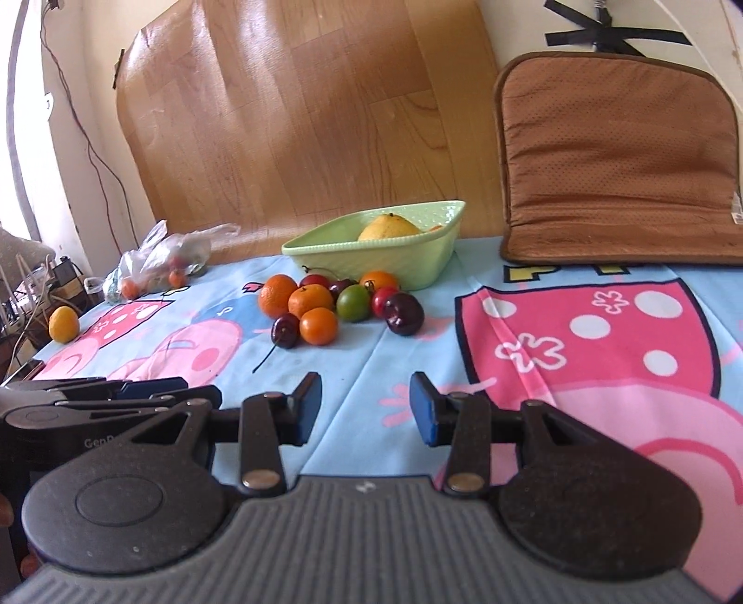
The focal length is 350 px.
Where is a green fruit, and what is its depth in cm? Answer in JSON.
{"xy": [352, 305], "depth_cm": 26.3}
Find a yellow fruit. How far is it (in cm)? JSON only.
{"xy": [388, 225], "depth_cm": 29.9}
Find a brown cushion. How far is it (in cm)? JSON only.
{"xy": [620, 152], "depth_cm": 30.0}
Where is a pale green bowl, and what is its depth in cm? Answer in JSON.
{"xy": [416, 259], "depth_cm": 28.0}
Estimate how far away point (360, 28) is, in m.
0.340
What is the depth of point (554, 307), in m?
0.218
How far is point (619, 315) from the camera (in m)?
0.185
